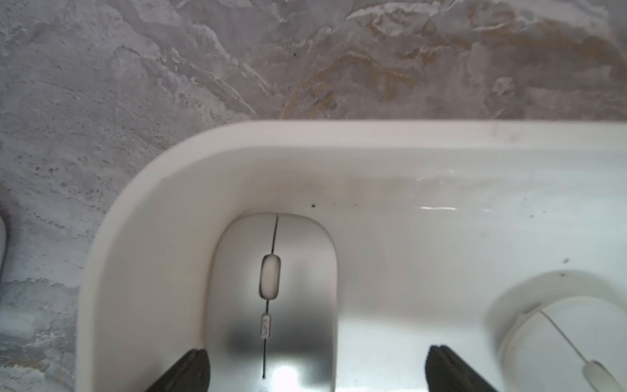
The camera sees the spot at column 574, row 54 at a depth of 4 inches.
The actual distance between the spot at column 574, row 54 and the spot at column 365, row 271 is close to 5 inches.
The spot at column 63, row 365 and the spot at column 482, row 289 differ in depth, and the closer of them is the spot at column 482, row 289.
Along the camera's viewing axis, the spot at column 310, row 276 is 4 inches out.
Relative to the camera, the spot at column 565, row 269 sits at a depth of 4 inches.
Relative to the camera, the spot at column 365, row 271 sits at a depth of 5 inches.
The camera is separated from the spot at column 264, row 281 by 4 inches.
